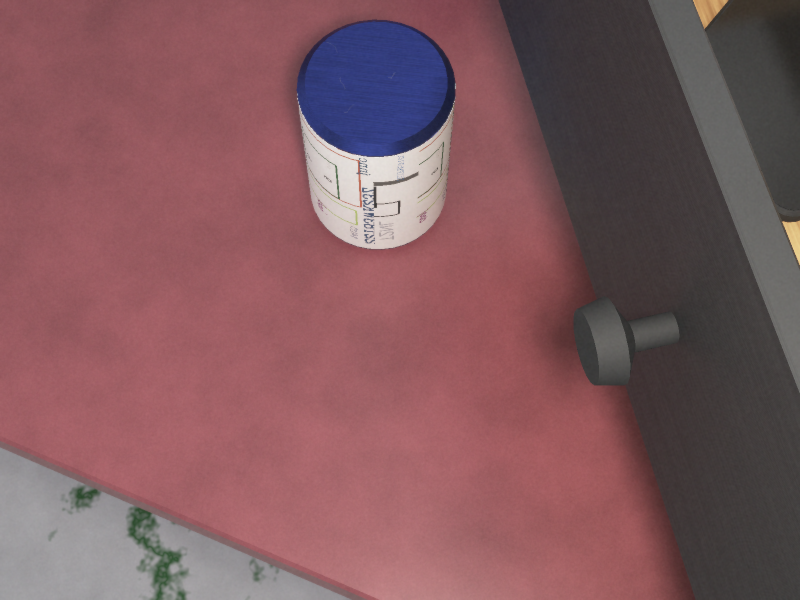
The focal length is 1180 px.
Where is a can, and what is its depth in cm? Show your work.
Location: (377, 131)
Edges: (302, 135), (451, 135)
Apparent size = 451 - 302 = 149 px
True size: about 7.0 cm
Distance from the camera = focal length * true size / apparent size = 1180 * 7.0 / 149 = 55.4 cm
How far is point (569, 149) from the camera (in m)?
0.434
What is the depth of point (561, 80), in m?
0.425
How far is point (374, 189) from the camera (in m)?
0.563
